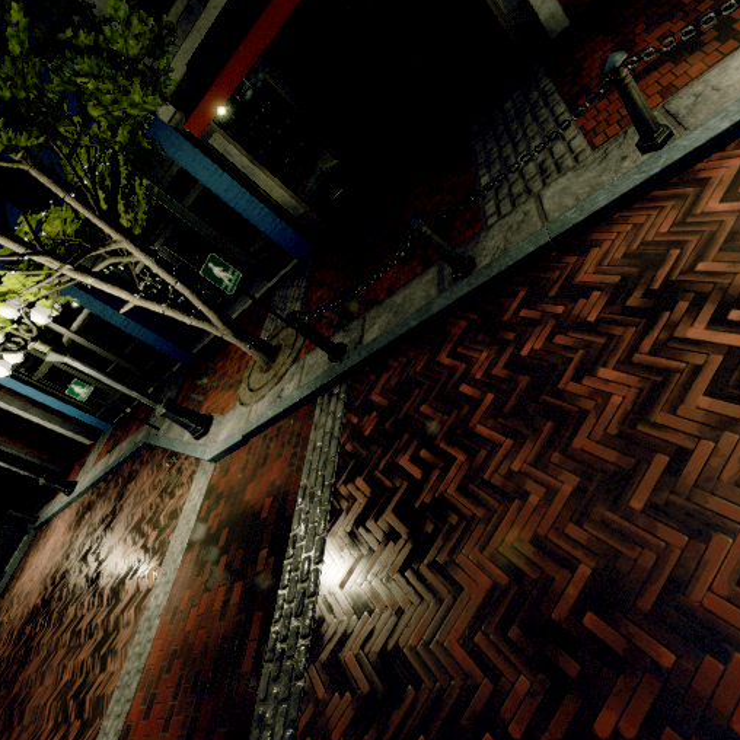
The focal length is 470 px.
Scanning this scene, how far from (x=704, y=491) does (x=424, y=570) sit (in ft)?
6.27

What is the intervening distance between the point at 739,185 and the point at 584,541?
273cm

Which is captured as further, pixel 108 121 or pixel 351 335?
pixel 351 335

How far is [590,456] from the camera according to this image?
2958 millimetres

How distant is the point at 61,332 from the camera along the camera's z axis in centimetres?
1244

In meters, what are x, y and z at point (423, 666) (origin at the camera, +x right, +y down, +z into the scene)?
(0.35, 1.93, 3.07)

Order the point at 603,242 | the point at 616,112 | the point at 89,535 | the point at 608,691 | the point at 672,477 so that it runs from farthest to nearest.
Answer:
the point at 89,535 > the point at 616,112 > the point at 603,242 > the point at 672,477 > the point at 608,691

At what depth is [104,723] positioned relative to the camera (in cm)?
572

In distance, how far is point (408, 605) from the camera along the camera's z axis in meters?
3.40

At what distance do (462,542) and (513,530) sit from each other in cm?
42

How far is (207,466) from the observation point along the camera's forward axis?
775 centimetres

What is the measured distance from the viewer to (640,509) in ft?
8.46

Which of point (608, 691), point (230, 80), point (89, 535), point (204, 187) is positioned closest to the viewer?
point (608, 691)

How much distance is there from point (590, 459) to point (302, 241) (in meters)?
7.83

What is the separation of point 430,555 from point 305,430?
2846 mm

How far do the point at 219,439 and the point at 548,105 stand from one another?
669 cm

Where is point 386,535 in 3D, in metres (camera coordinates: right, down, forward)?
(0.15, 1.38, 3.94)

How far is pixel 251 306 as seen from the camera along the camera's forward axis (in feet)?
35.7

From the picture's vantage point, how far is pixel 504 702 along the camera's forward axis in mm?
2590

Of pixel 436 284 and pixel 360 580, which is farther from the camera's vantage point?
pixel 436 284

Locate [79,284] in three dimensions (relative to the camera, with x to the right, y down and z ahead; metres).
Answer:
(-6.73, -1.99, 11.08)

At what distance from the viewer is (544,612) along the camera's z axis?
8.79ft
